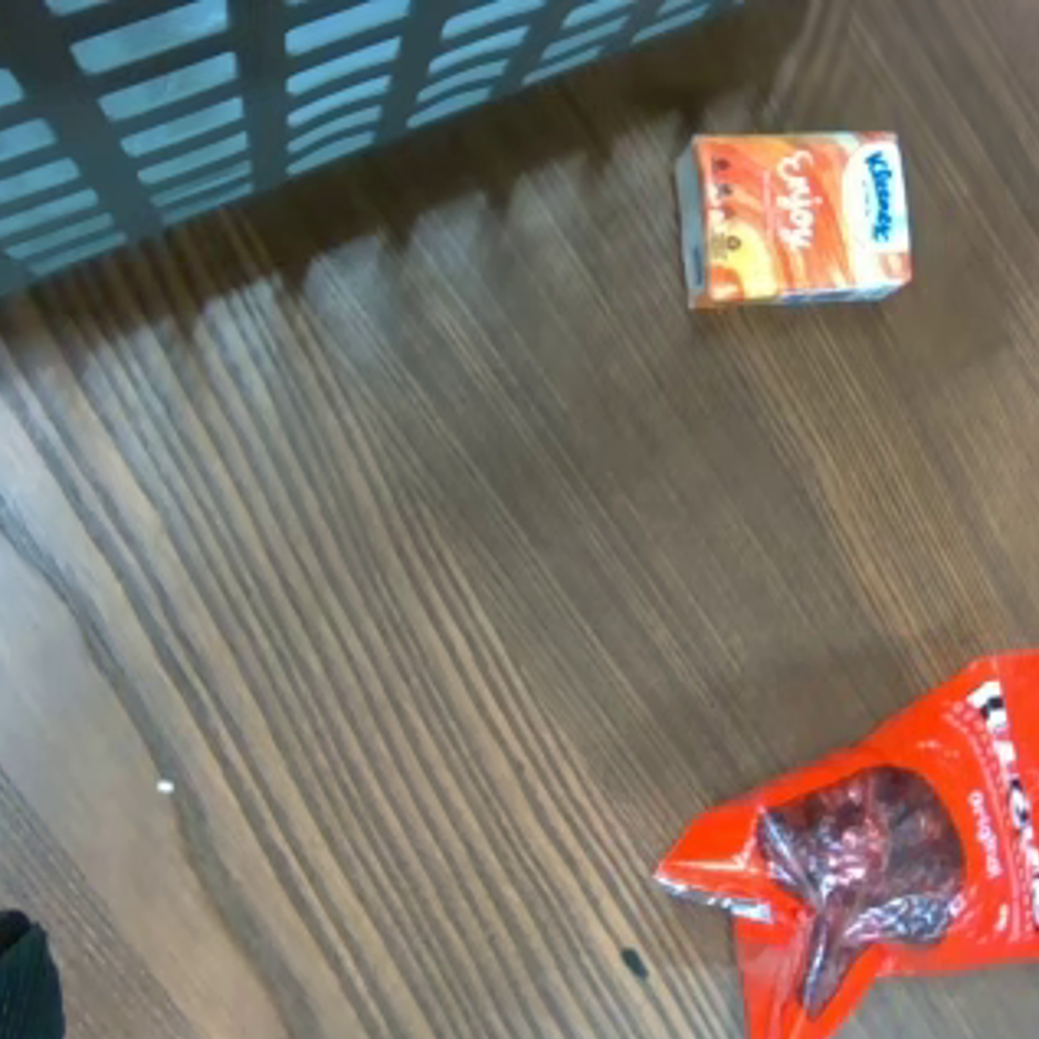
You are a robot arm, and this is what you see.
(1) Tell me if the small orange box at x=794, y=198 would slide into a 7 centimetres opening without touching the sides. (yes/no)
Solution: Yes.
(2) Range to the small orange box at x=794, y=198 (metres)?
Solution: 0.35 metres.
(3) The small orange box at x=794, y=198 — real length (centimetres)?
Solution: 8 centimetres.
